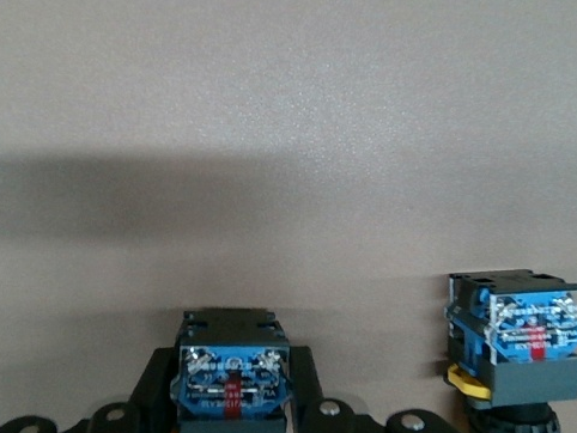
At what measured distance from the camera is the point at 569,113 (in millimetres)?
174

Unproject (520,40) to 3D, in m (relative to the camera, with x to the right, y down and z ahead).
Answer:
(0.083, -0.063, 0.168)

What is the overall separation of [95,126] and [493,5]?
0.145 metres

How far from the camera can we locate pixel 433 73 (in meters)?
0.165

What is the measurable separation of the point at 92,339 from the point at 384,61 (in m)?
0.140

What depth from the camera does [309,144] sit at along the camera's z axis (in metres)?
0.161

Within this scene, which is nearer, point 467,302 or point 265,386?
point 265,386

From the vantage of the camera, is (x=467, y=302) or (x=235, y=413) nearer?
(x=235, y=413)

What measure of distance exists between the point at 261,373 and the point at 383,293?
2.23 inches

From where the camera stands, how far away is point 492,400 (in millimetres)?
153

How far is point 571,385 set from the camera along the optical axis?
15.5 centimetres

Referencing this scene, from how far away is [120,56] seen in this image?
0.487 ft

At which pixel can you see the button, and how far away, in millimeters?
(231,383), 139 millimeters

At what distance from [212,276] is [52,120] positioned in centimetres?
7.5

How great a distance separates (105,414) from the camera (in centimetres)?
11.4

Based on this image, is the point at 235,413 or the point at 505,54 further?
the point at 505,54

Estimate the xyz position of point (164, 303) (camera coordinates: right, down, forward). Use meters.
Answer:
(-0.043, 0.030, 0.161)

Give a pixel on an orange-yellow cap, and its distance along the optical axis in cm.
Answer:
(469,383), 15.8 cm

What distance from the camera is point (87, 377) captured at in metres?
0.160
